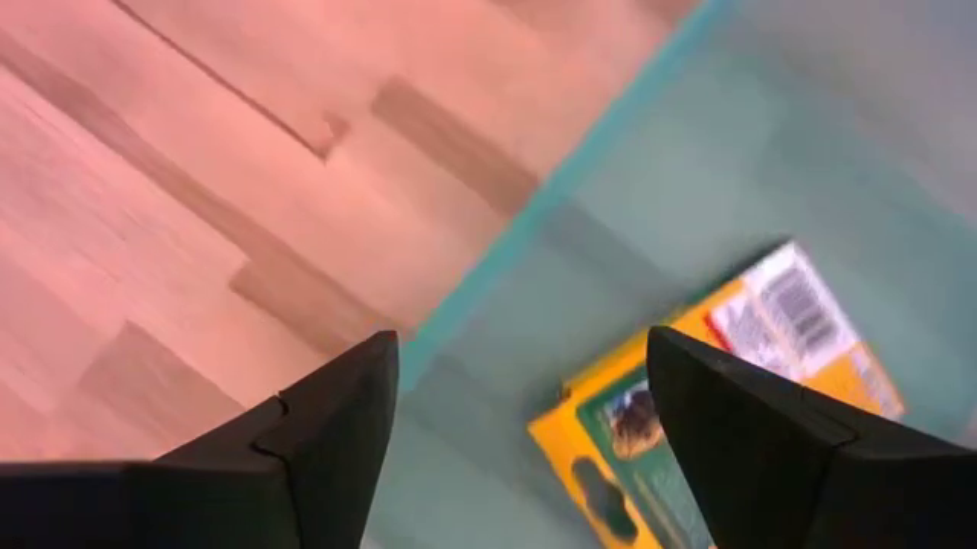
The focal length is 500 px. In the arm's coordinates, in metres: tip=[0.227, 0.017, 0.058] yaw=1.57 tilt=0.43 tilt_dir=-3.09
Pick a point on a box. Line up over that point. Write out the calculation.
Box: pixel (771, 317)
Spot straight below the gripper: (520, 336)
Offset right in the picture ≈ 0.084 m
Offset up in the picture ≈ 0.007 m
Picture right, in the arm's axes = (cos(yaw), sin(yaw)) = (cos(1.57), sin(1.57)) = (0.001, 1.000)
Picture up, in the arm's axes = (-sin(yaw), cos(yaw)) = (-1.000, 0.001)
Move = offset right × picture right + offset up × picture up = 0.084 × (0.001, 1.000) + 0.007 × (-1.000, 0.001) = (-0.007, 0.084) m
Target = tip + move = (0.227, 0.017) + (-0.007, 0.084) = (0.220, 0.101) m
Length of the move = √((-0.007)² + 0.084²) = 0.084 m
Lined up before the move (within 0.02 m)? 0.084 ≥ 0.02, so no
